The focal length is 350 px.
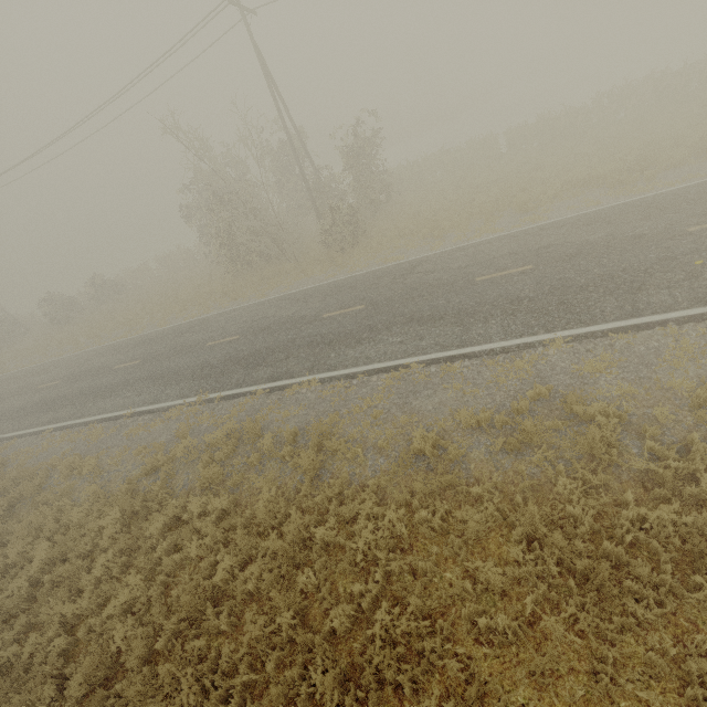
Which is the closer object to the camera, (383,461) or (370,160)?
(383,461)

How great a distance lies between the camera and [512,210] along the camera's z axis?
16.6m

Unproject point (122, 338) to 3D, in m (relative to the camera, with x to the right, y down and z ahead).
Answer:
(-14.56, -0.94, 22.23)

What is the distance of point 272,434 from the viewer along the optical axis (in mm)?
9898

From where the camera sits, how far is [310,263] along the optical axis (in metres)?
20.0

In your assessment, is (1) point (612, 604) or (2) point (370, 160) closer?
(1) point (612, 604)

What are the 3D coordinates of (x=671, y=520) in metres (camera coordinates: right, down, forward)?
(4.69, 2.47, 5.21)

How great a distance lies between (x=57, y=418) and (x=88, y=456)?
18.5 ft

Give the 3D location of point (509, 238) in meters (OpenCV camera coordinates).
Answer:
(6.16, -4.55, 13.94)

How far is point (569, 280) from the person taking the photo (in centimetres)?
1031

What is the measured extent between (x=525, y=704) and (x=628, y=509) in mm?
3210

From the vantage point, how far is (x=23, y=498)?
11906mm

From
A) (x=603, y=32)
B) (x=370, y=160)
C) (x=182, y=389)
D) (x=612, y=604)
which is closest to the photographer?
(x=612, y=604)

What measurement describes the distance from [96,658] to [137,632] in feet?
2.17

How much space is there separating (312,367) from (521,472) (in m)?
6.98

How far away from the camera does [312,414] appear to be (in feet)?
33.0

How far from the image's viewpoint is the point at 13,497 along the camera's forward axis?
465 inches

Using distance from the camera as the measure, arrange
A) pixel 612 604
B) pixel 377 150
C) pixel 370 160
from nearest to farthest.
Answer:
1. pixel 612 604
2. pixel 370 160
3. pixel 377 150

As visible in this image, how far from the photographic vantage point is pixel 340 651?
5.59 m

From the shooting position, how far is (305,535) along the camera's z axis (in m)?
7.26
